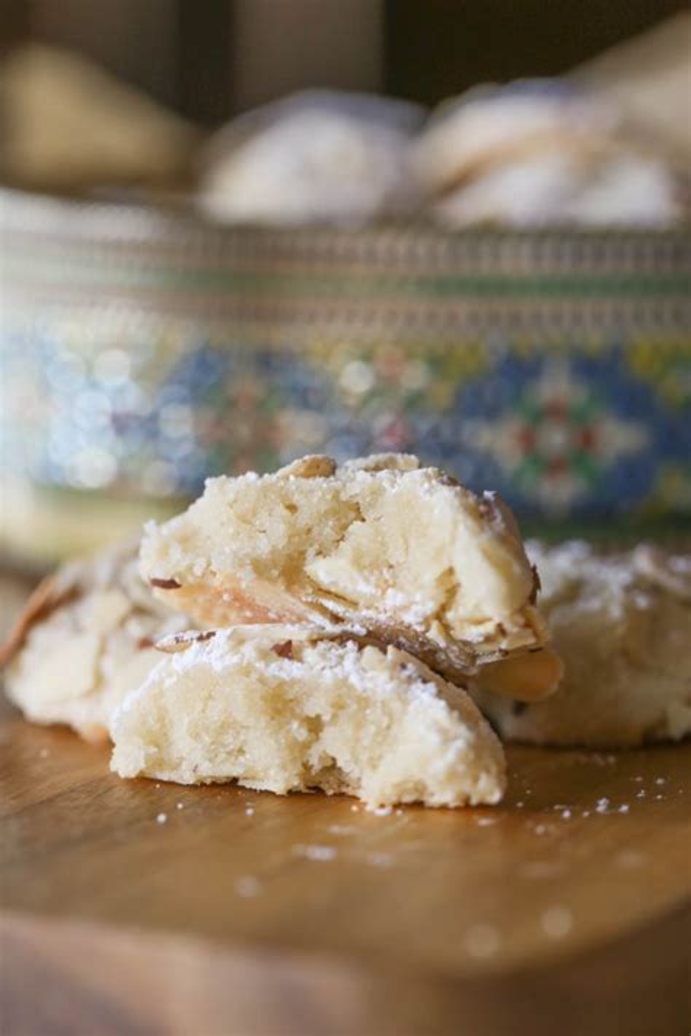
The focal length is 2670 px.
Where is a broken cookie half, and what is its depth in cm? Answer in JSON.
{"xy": [354, 560], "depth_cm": 33.2}
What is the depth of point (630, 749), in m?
0.369
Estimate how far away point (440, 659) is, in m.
0.337
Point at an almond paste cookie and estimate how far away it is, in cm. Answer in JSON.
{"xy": [308, 720], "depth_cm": 33.4}
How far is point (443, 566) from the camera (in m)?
0.324
